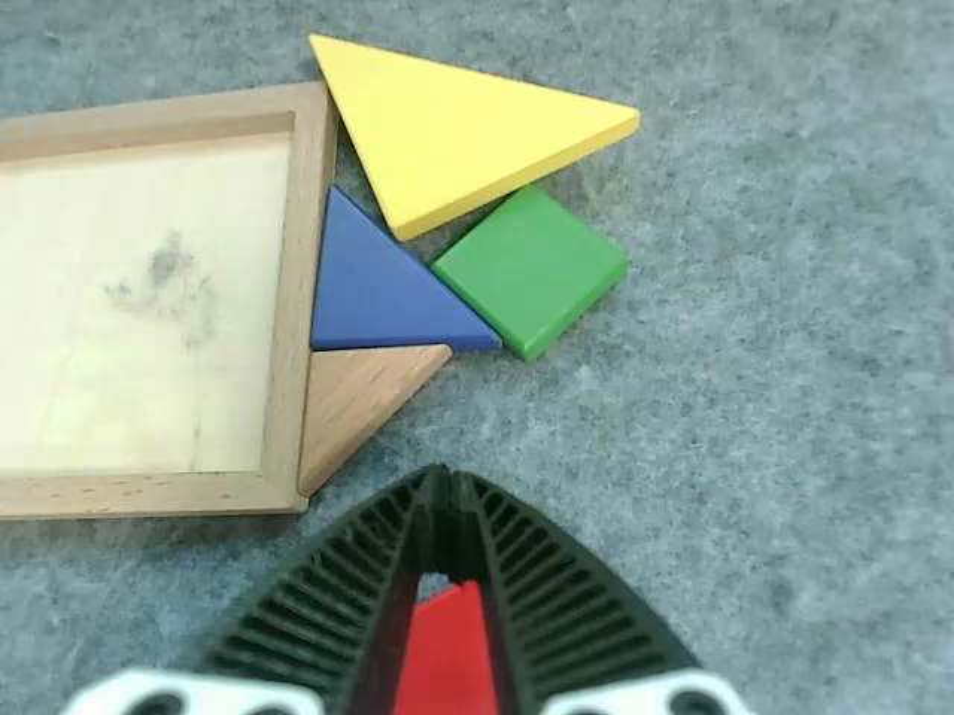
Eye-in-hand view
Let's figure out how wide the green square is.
1.3 in
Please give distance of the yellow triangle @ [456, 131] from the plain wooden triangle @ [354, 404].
2.9 in
